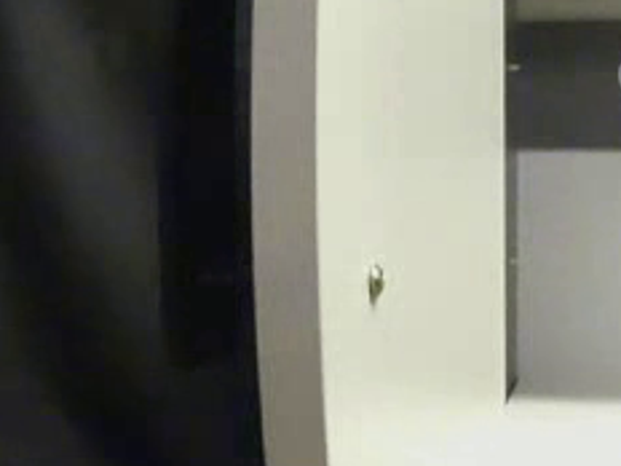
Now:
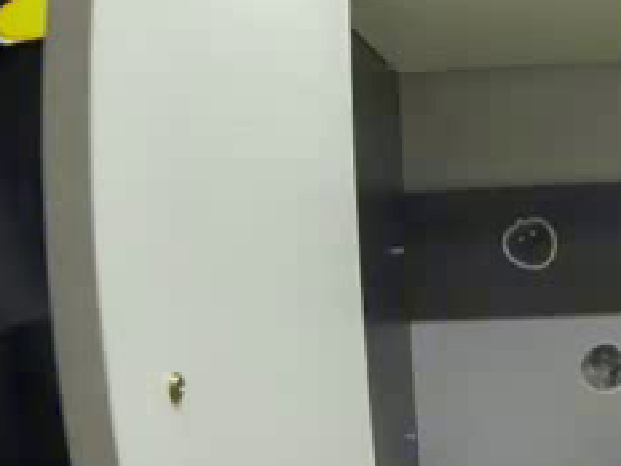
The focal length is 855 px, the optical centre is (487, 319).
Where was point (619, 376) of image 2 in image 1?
out of view
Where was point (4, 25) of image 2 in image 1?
out of view
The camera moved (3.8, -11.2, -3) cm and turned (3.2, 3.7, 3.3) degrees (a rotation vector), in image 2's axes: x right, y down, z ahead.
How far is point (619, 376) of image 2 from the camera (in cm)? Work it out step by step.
In image 1: out of view, so can't triangulate
Depth ≈ 68.9 cm
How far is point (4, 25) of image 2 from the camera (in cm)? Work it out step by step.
In image 1: out of view, so can't triangulate
Depth ≈ 84.9 cm
